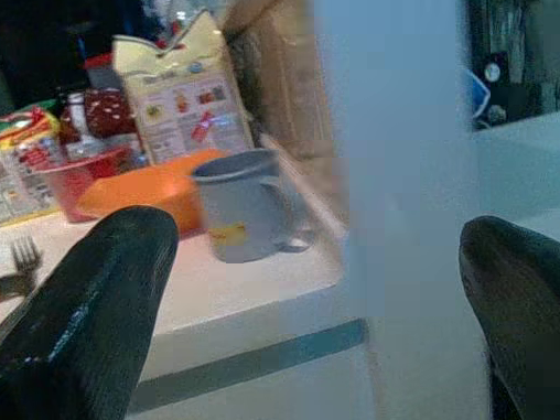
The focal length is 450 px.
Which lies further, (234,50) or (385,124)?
(234,50)

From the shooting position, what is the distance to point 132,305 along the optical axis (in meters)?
0.08

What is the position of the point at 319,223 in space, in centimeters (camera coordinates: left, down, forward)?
(-3.2, 1.1, 36.3)

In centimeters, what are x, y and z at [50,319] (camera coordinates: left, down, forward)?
(3.1, 1.5, 6.2)

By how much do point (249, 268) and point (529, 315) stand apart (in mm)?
308

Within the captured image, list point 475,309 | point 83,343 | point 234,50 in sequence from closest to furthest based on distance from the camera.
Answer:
1. point 83,343
2. point 475,309
3. point 234,50

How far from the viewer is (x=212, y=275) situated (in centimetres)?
38.1

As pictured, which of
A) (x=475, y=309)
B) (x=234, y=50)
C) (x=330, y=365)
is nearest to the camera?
(x=475, y=309)

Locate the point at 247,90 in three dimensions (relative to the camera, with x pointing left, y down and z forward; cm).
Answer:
(5.0, -18.5, 69.2)

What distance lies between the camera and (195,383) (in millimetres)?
356

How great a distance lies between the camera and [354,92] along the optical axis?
0.938ft

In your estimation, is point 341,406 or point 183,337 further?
point 341,406

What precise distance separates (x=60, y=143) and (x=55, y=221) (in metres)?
0.12

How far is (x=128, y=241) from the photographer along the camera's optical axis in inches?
3.13

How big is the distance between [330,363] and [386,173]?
16.3 centimetres

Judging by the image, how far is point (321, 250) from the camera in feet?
1.20

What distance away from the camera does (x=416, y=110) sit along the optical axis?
29.4cm

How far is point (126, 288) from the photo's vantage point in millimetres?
75

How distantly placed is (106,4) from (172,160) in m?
0.38

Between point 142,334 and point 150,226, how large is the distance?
0.80 inches

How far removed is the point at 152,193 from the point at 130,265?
51.0 cm

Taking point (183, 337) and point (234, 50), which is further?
point (234, 50)

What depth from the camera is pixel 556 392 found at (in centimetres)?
7.1
